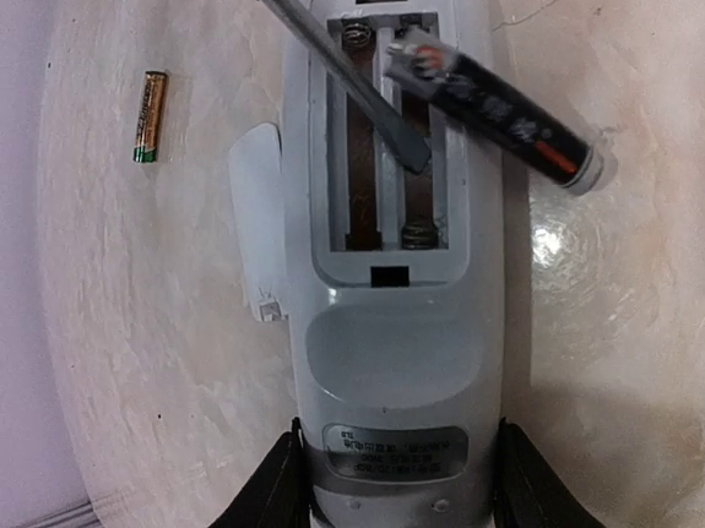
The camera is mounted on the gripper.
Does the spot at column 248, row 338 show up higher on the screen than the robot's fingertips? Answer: yes
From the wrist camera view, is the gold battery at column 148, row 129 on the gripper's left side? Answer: yes
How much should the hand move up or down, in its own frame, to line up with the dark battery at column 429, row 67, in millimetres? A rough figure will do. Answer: 81 up
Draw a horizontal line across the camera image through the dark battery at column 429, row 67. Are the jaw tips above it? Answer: no
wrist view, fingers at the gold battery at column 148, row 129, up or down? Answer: up
